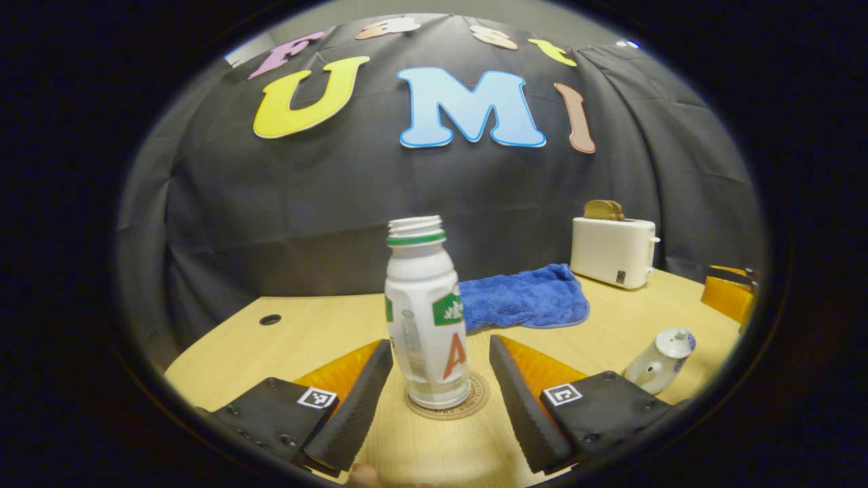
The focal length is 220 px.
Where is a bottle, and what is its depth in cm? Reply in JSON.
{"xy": [426, 318], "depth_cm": 13.6}
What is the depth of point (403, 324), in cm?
14.1
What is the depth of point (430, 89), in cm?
42.7
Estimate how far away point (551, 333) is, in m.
0.293
